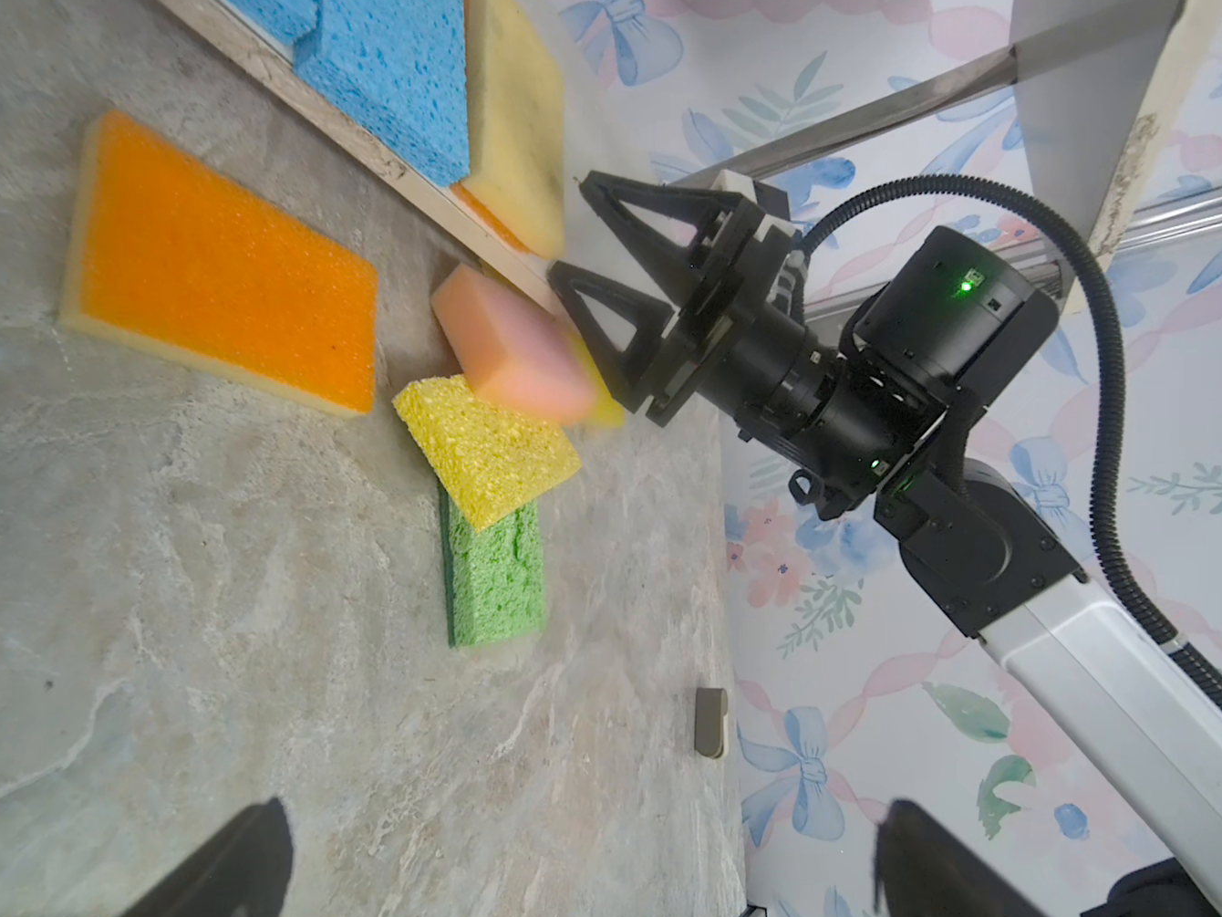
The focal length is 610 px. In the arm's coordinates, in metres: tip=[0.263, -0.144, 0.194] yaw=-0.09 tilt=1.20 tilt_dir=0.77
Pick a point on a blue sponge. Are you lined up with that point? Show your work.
Blue sponge: at (386, 48)
Spot straight below the gripper: (41, 777)
Error right in the image ≈ 0.024 m
Error up in the image ≈ 0.244 m
Image right, in the arm's axes = (cos(yaw), sin(yaw)) = (cos(-0.09), sin(-0.09)) = (0.996, -0.090)
Image up, in the arm's axes = (-sin(yaw), cos(yaw)) = (0.090, 0.996)
Move = error right × image right + error up × image up = 0.024 × (0.996, -0.090) + 0.244 × (0.090, 0.996) = (0.046, 0.241) m
Target = tip + move = (0.263, -0.144) + (0.046, 0.241) = (0.309, 0.097) m
Length of the move = √(0.046² + 0.241²) = 0.245 m
Lined up (within 0.02 m)? 0.245 ≥ 0.02, so no
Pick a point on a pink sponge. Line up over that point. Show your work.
Pink sponge: at (513, 345)
Spot straight below the gripper: (41, 777)
Error right in the image ≈ 0.150 m
Error up in the image ≈ 0.194 m
Image right, in the arm's axes = (cos(yaw), sin(yaw)) = (cos(-0.09), sin(-0.09)) = (0.996, -0.090)
Image up, in the arm's axes = (-sin(yaw), cos(yaw)) = (0.090, 0.996)
Move = error right × image right + error up × image up = 0.150 × (0.996, -0.090) + 0.194 × (0.090, 0.996) = (0.167, 0.180) m
Target = tip + move = (0.263, -0.144) + (0.167, 0.180) = (0.430, 0.036) m
Length of the move = √(0.167² + 0.180²) = 0.246 m
Lined up already (within 0.02 m)? 0.246 ≥ 0.02, so no
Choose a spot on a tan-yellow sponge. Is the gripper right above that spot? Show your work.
Tan-yellow sponge: at (501, 455)
Spot straight below the gripper: (41, 777)
Error right in the image ≈ 0.156 m
Error up in the image ≈ 0.138 m
Image right, in the arm's axes = (cos(yaw), sin(yaw)) = (cos(-0.09), sin(-0.09)) = (0.996, -0.090)
Image up, in the arm's axes = (-sin(yaw), cos(yaw)) = (0.090, 0.996)
Move = error right × image right + error up × image up = 0.156 × (0.996, -0.090) + 0.138 × (0.090, 0.996) = (0.168, 0.123) m
Target = tip + move = (0.263, -0.144) + (0.168, 0.123) = (0.431, -0.021) m
Length of the move = √(0.168² + 0.123²) = 0.208 m
Lined up (within 0.02 m)? 0.208 ≥ 0.02, so no
